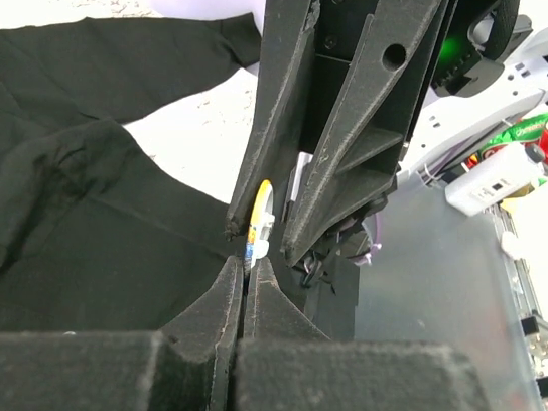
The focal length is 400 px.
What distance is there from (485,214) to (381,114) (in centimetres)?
84.8

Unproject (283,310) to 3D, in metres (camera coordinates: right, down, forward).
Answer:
(0.002, 0.025, 0.091)

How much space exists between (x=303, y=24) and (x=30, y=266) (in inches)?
12.45

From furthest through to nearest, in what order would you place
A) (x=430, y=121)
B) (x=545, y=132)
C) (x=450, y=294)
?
(x=545, y=132) → (x=450, y=294) → (x=430, y=121)

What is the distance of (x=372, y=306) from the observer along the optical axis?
0.541m

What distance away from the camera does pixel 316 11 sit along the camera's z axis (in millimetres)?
155

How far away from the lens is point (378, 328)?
1.720 feet

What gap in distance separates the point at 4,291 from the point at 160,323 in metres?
0.133

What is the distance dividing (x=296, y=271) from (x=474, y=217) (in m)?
0.545

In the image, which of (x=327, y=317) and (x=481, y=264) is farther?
(x=481, y=264)

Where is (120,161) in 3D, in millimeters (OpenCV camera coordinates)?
(-168, -48, 427)

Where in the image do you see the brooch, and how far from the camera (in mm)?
(262, 211), 137 mm

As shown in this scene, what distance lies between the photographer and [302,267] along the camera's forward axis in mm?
506

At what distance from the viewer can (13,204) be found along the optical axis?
317mm

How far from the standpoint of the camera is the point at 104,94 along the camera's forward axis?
48.6cm

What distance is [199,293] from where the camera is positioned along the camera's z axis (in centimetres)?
41.1

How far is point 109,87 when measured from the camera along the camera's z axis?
0.498 meters

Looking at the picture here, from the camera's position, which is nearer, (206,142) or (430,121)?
(430,121)
